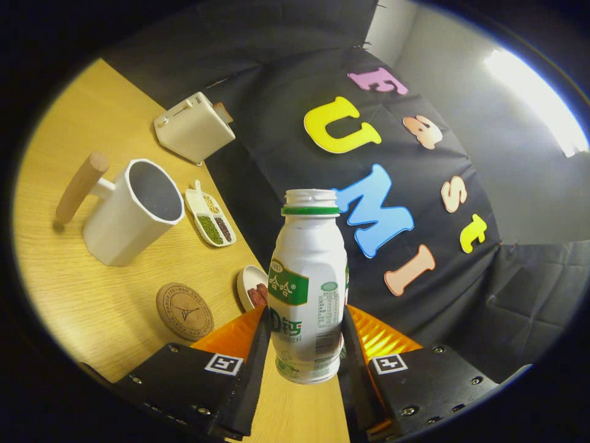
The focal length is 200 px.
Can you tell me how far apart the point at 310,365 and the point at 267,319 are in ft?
0.171

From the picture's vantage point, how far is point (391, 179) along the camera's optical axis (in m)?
0.857

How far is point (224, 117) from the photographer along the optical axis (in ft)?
1.743

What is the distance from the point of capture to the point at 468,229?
0.883 m

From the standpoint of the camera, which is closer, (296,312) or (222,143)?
(296,312)

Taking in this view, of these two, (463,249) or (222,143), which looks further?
(463,249)

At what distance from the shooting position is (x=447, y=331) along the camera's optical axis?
595mm

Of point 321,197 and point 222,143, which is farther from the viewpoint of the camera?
point 222,143

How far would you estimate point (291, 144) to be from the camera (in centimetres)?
84.4

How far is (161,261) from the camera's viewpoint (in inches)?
9.38

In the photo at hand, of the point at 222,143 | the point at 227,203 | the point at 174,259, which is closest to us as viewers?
the point at 174,259

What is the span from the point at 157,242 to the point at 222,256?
180 millimetres

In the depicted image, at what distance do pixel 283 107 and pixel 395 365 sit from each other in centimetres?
107.6

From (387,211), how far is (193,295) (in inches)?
33.34

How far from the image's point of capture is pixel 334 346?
0.373ft

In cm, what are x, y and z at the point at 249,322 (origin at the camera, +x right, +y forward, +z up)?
(-3.1, 11.2, -7.4)

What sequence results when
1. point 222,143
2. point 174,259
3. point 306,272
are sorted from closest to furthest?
point 306,272, point 174,259, point 222,143

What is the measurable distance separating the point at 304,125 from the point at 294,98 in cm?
21.8

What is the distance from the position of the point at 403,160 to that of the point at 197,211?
0.943 metres

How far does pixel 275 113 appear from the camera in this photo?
84.7 cm

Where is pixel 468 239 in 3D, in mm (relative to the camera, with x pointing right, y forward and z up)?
(1040, 880, -110)

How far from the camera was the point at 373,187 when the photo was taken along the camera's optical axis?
2.788 ft

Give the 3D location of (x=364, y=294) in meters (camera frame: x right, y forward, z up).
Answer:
(0.315, 0.833, -0.384)
